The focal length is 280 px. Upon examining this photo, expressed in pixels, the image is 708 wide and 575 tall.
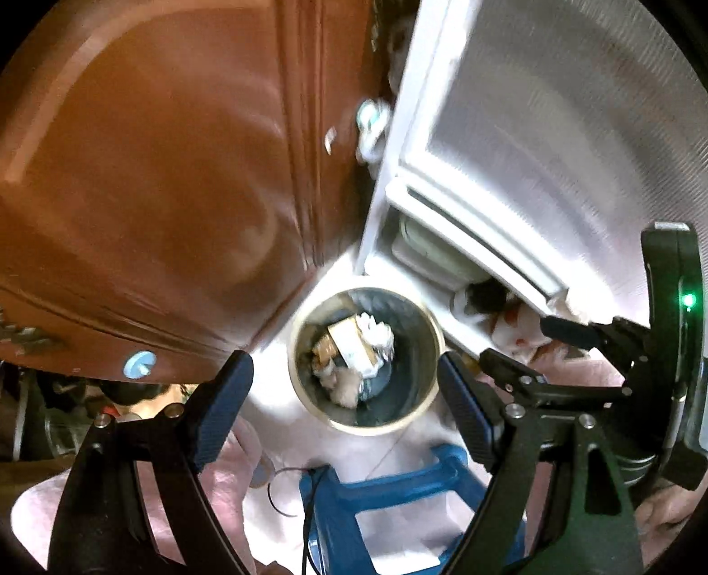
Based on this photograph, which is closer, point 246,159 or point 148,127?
point 148,127

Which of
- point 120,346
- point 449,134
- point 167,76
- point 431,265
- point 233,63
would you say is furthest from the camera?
point 431,265

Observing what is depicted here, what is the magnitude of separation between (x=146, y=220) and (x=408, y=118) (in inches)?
9.02

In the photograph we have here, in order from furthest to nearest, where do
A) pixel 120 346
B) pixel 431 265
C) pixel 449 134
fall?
1. pixel 431 265
2. pixel 449 134
3. pixel 120 346

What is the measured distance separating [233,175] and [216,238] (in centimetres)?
6.3

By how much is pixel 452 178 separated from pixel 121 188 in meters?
0.278

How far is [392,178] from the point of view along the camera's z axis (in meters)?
0.295

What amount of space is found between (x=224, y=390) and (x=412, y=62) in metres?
0.245

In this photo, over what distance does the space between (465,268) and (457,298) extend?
0.109m

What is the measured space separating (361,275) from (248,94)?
0.466 meters

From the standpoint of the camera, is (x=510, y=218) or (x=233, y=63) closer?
(x=233, y=63)

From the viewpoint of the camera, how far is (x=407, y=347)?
0.528m

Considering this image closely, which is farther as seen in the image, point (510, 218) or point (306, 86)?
point (510, 218)

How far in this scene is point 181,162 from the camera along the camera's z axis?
135 mm

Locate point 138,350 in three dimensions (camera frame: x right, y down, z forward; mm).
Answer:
(-201, 61, 198)

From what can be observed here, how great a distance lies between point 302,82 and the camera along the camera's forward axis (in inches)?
6.54

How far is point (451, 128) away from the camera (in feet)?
0.702

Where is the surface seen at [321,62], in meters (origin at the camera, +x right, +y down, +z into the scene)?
(-0.024, -0.173, 0.161)

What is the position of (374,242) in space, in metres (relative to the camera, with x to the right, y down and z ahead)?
(0.033, -0.074, 0.449)

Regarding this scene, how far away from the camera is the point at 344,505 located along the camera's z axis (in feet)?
1.248

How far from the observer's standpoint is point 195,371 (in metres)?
0.343

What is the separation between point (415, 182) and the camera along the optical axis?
28.1 cm

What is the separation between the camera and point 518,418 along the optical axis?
0.063 metres
